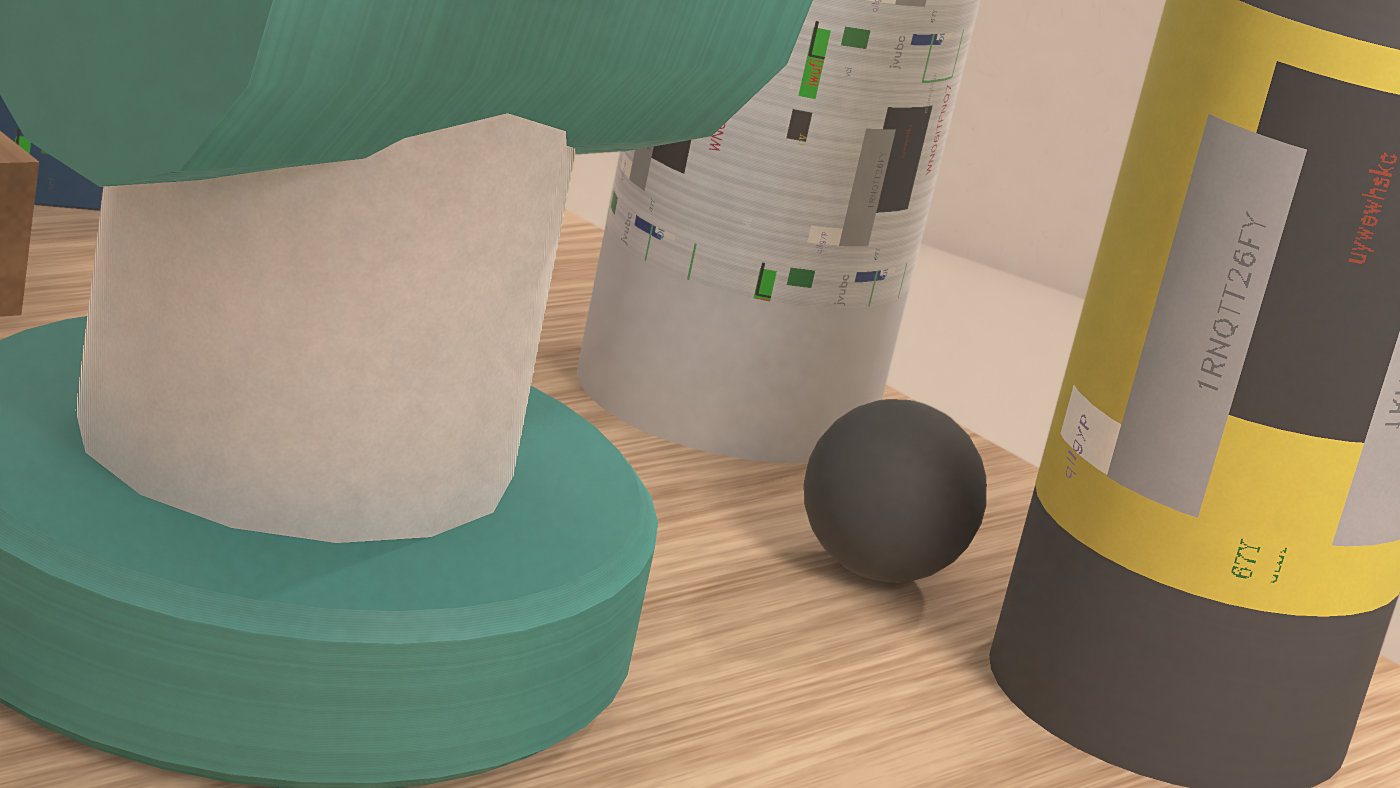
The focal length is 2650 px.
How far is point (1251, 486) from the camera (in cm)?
49.5
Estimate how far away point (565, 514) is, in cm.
49.3
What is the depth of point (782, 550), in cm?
58.4
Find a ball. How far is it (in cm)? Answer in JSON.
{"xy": [895, 490], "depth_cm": 55.6}
